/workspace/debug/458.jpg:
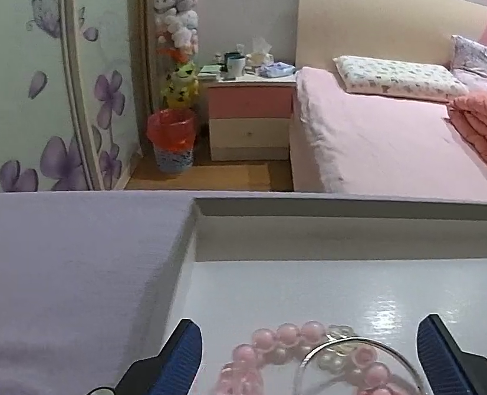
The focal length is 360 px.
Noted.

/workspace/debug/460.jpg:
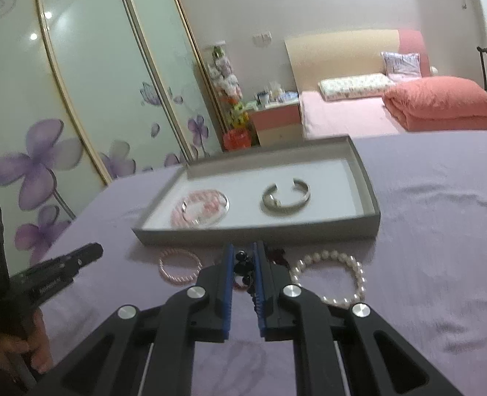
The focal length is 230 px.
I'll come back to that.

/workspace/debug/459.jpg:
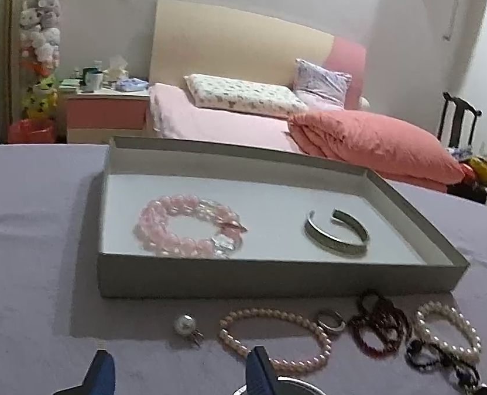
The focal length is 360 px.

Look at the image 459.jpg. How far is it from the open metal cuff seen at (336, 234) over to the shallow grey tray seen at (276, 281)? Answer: ~5.3 inches
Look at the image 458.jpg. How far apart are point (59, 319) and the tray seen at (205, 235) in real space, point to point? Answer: ~4.6 inches
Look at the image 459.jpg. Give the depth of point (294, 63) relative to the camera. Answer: ~90.8 inches
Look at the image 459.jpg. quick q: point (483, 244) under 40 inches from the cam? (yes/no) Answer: Yes
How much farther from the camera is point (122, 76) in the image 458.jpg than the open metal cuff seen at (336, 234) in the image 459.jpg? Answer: 55.3 inches
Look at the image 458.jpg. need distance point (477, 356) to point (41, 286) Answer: ~10.3 inches
